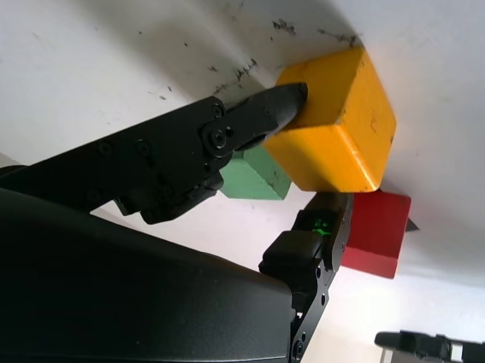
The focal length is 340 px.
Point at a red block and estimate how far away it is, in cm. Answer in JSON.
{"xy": [381, 213], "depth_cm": 23.6}
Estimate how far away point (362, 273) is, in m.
0.415
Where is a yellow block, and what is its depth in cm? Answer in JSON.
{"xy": [334, 149], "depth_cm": 14.5}
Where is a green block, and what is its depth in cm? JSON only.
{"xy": [253, 175], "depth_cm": 19.9}
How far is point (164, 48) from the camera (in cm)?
20.0
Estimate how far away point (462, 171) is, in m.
0.196
